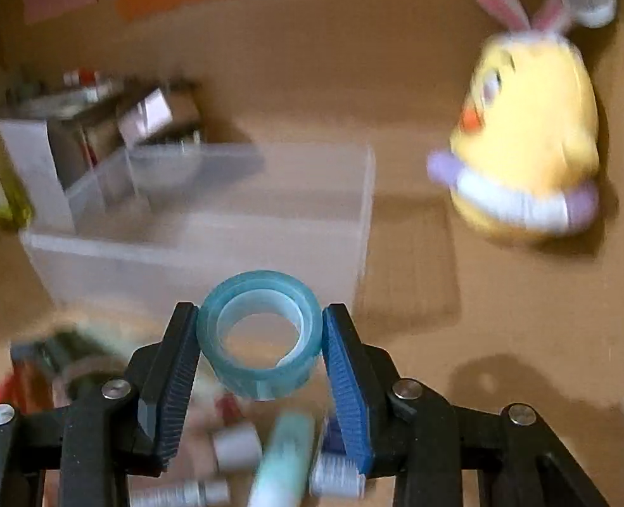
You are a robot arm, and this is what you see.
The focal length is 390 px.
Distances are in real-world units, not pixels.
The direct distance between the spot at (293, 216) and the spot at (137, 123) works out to 208 millimeters.
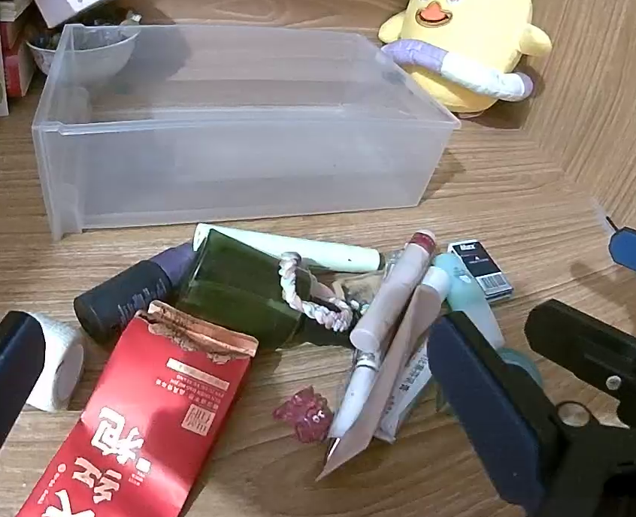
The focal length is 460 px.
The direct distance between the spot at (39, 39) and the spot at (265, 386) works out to 330 millimeters.
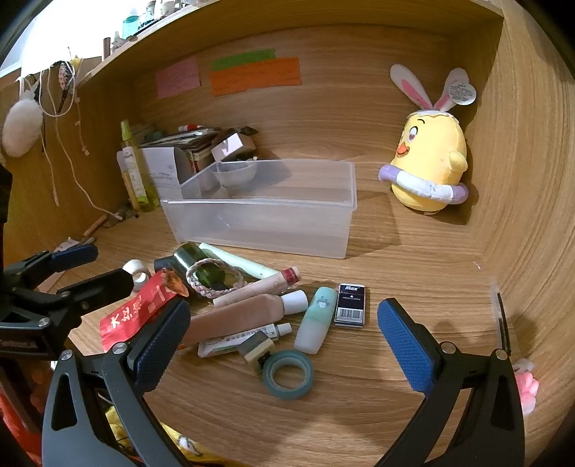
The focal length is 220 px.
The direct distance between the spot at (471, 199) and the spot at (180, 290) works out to 449 millimeters.
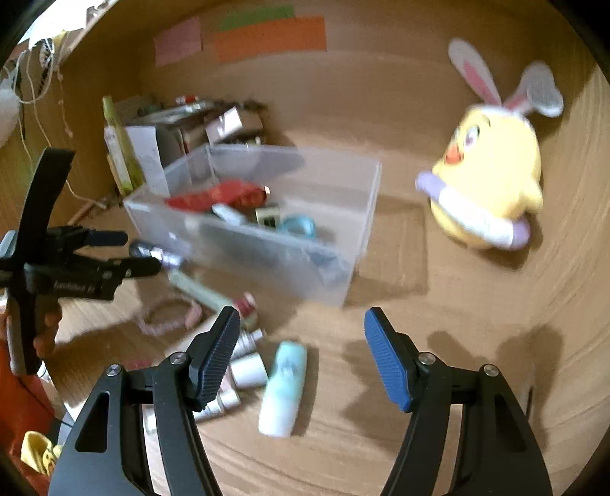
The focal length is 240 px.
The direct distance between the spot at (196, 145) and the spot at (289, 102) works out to 175 millimeters.
